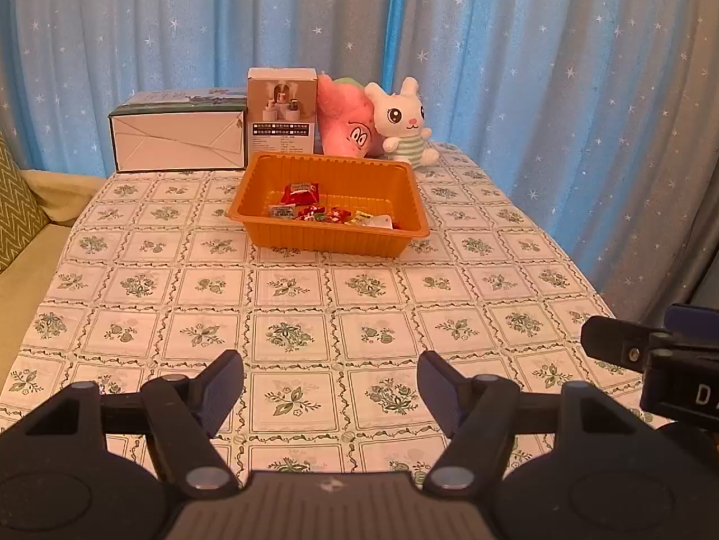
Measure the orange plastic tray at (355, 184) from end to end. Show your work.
True span: about 27.3 cm
Edge pixels: (235, 196), (424, 211)
Apparent span = sqrt((424 - 235)^2 + (211 - 196)^2) = 190 px
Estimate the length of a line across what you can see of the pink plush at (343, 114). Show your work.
True span: about 11.5 cm
Edge pixels: (317, 117), (373, 112)
Apparent span = sqrt((373 - 317)^2 + (117 - 112)^2) = 56 px
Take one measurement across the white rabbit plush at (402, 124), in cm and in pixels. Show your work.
True span: about 15.6 cm
Edge pixels: (393, 93), (415, 167)
Apparent span = sqrt((415 - 393)^2 + (167 - 93)^2) = 77 px
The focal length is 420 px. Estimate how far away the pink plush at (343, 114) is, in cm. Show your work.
Distance = focal length * true span / apparent span = 420 * 11.5 / 56 = 86.2 cm
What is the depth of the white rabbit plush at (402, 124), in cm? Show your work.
Distance = focal length * true span / apparent span = 420 * 15.6 / 77 = 85.1 cm
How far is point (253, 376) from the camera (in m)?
0.421
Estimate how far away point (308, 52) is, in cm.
97.4
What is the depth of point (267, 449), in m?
0.352
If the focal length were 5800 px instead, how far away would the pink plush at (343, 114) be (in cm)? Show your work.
Distance = focal length * true span / apparent span = 5800 * 11.5 / 56 = 1191.1 cm
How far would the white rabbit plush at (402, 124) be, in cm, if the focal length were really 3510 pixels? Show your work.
Distance = focal length * true span / apparent span = 3510 * 15.6 / 77 = 711.1 cm
